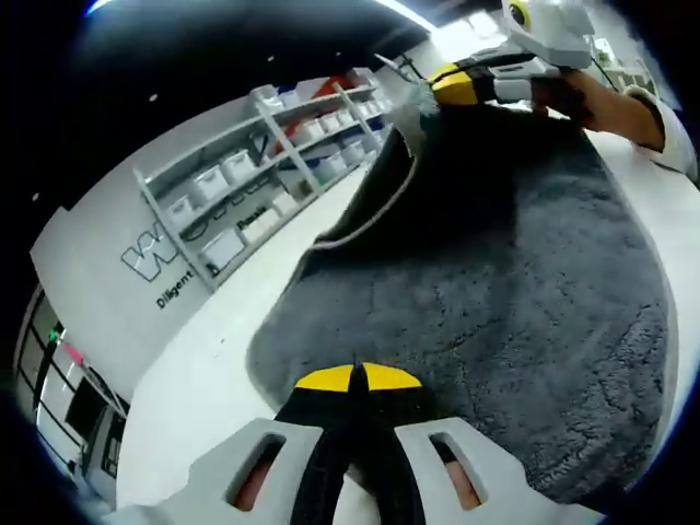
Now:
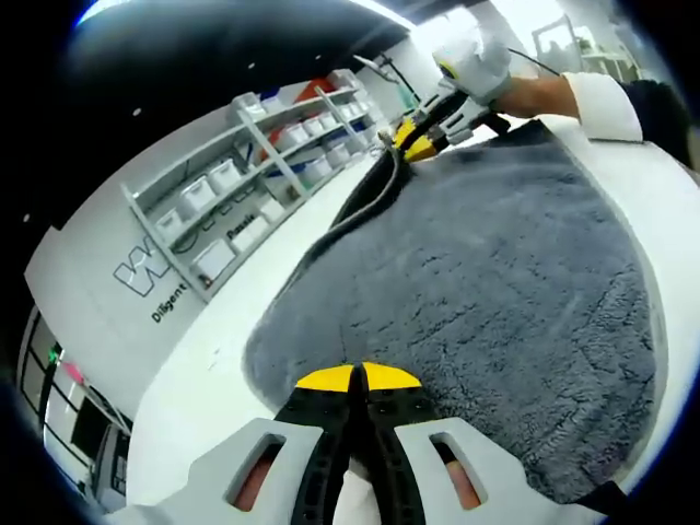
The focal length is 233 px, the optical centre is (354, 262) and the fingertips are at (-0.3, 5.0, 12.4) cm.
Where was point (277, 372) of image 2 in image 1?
[280, 368]
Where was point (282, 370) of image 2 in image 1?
[285, 367]
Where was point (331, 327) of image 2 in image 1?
[340, 326]
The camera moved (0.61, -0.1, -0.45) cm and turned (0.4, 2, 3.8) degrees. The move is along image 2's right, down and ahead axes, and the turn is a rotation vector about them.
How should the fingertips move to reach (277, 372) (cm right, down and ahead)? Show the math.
Match in image 1: (280, 368)
Lens distortion: too large to triangulate
Estimated depth ≈ 15.4 cm
Right of the camera ≈ -5.8 cm
Down from the camera ≈ 8.3 cm
From the fingertips = (right, down, depth) - fingertips = (-5.8, 8.3, 15.4) - (-0.3, 5.0, 12.4) = (-5.5, 3.3, 3.0) cm
Would the fingertips close on that exact spot? no
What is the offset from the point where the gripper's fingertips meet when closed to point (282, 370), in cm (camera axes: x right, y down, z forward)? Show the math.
Match in image 1: (285, 367)
Lens distortion: too large to triangulate
Estimated depth ≈ 15.2 cm
Right of the camera ≈ -5.2 cm
Down from the camera ≈ 7.9 cm
From the fingertips = (right, down, depth) - fingertips = (-5.2, 7.9, 15.2) - (-0.3, 5.0, 12.4) = (-4.9, 2.9, 2.8) cm
Would the fingertips close on that exact spot? no
